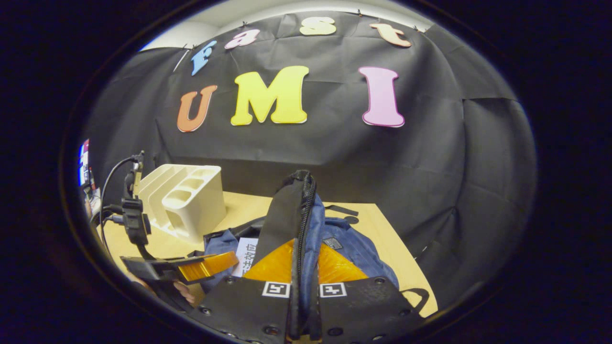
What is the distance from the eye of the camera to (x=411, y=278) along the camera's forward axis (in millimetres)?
246

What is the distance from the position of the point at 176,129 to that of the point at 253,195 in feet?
2.212

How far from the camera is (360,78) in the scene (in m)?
0.437

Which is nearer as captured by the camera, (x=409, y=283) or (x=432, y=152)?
(x=409, y=283)

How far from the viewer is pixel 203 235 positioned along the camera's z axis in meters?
0.334

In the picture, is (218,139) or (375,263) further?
(218,139)

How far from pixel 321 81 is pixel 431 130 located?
48.8 centimetres

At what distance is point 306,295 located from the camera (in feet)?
0.219

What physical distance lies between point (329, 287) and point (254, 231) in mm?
323

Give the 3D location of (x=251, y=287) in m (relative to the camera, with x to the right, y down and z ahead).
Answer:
(-0.027, 0.059, 0.061)

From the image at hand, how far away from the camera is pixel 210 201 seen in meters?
0.396

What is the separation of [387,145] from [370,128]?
93 mm

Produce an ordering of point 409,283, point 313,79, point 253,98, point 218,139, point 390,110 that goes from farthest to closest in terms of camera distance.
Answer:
point 218,139, point 253,98, point 313,79, point 390,110, point 409,283

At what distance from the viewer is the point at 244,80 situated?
534mm

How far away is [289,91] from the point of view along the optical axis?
522mm

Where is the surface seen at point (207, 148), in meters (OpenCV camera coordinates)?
(-0.482, -0.213, 0.665)

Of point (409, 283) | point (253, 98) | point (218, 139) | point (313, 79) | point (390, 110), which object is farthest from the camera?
point (218, 139)

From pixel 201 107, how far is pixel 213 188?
0.597 m

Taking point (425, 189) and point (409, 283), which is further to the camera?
point (425, 189)

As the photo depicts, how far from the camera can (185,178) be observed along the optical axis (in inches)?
15.00

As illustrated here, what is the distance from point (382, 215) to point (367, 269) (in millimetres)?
374

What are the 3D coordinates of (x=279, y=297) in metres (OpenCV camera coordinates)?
(-0.011, 0.060, 0.055)

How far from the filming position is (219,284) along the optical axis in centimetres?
5.8
